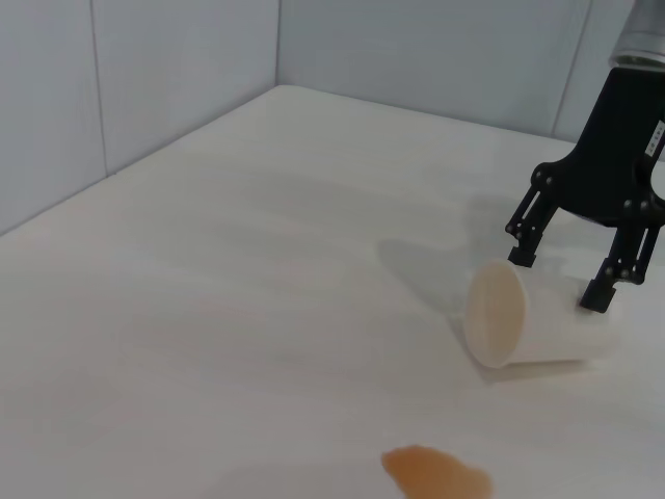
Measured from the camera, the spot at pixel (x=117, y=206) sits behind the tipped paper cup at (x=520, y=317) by 16 cm.
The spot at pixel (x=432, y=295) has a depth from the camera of 50 cm.
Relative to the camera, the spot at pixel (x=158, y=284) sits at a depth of 47 cm.
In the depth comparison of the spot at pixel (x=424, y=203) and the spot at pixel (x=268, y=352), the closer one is the spot at pixel (x=268, y=352).
